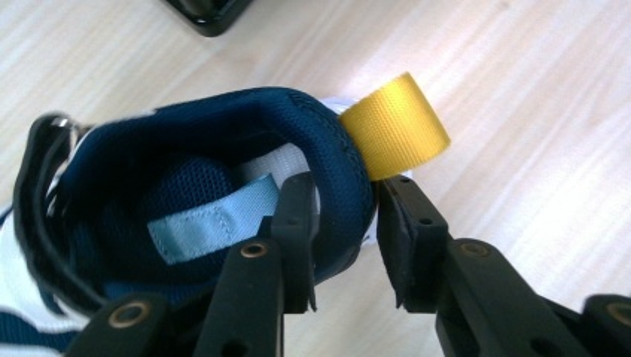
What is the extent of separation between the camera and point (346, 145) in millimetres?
93

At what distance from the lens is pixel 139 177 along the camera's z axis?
0.457 feet

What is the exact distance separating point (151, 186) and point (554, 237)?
0.683 ft

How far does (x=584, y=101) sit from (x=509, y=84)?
0.138 ft

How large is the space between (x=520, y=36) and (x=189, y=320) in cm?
21.6

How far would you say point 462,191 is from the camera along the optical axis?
0.180 metres

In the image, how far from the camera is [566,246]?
17.6 centimetres

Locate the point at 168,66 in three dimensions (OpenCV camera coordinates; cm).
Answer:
(-8.6, -6.6, 18.7)

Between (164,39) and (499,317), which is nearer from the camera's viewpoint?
(499,317)

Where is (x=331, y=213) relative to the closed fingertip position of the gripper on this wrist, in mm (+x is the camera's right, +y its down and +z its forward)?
(-5, 3, -21)

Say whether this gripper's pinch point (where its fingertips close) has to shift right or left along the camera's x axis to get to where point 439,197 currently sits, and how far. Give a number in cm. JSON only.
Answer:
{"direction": "right", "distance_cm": 6.0}

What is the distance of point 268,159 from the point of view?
138 millimetres

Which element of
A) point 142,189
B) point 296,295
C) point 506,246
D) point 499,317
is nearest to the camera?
point 499,317

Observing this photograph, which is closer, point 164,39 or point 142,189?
point 142,189

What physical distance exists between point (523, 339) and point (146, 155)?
0.142m

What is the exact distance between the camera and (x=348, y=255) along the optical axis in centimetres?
9.8

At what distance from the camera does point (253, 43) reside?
18.7cm

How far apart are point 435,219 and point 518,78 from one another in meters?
0.152

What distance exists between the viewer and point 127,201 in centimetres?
13.9

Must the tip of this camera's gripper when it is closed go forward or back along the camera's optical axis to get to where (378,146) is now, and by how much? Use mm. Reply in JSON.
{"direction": "back", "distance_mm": 20}

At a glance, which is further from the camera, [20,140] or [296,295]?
[20,140]

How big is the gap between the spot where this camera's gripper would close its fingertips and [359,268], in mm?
79

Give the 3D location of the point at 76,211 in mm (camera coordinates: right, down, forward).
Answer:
(-100, 14, 134)

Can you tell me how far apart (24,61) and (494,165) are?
0.913 ft

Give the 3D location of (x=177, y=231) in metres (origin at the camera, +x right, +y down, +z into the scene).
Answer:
(-0.059, 0.023, 0.138)

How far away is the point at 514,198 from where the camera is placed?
17.8cm

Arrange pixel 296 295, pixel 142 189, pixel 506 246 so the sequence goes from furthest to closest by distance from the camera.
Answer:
pixel 506 246
pixel 142 189
pixel 296 295
